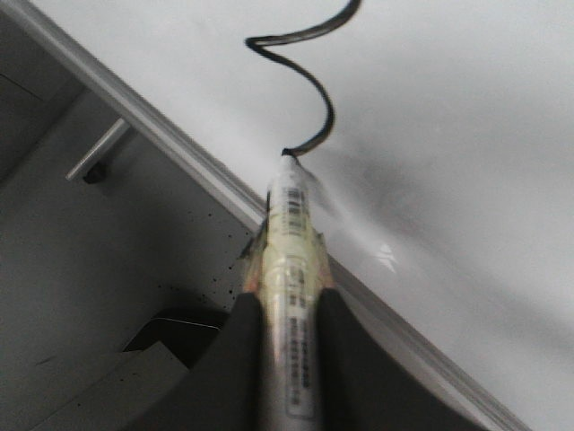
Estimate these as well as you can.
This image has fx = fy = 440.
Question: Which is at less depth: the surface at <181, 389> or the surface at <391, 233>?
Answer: the surface at <181, 389>

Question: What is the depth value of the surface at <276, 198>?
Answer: ~5.5 inches

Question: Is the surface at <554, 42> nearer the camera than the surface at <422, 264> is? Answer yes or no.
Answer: yes

